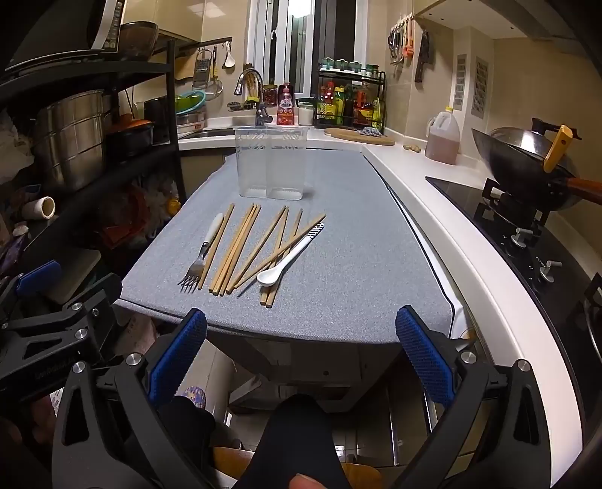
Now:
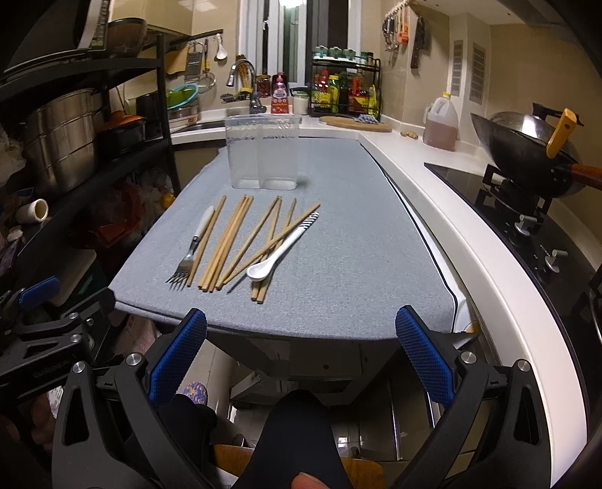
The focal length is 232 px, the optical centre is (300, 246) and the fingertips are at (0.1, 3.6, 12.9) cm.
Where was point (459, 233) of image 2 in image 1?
[457, 244]
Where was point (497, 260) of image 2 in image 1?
[493, 271]
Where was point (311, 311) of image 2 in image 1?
[317, 315]
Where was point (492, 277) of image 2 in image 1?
[488, 287]
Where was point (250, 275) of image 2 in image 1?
[259, 280]
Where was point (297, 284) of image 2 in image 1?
[304, 290]
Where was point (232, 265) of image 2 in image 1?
[242, 271]
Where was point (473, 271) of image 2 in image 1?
[469, 280]
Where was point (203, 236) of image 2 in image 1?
[213, 241]
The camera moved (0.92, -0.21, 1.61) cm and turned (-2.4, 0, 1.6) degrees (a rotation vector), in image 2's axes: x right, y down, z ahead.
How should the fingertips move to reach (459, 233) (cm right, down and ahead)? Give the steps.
In image 1: (457, 244)
Lens distortion: too large to triangulate
Depth by eye ≈ 25.9 cm
Right of the camera ≈ 21.5 cm
Down from the camera ≈ -1.8 cm
From the fingertips = (right, down, depth) - fingertips = (21.5, -1.8, 25.9) - (0.1, 3.6, 12.9) = (21.4, -5.4, 13.0) cm
If I closed now, would that point be between the fingertips? no
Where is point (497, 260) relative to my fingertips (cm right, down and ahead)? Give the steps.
In image 1: (493, 271)
Lens distortion: too large to triangulate
Depth by eye ≈ 21.6 cm
Right of the camera ≈ 25.4 cm
Down from the camera ≈ 1.8 cm
From the fingertips = (right, down, depth) - fingertips = (25.4, 1.8, 21.6) - (0.1, 3.6, 12.9) = (25.3, -1.8, 8.7) cm
If I closed now, would that point be between the fingertips? no
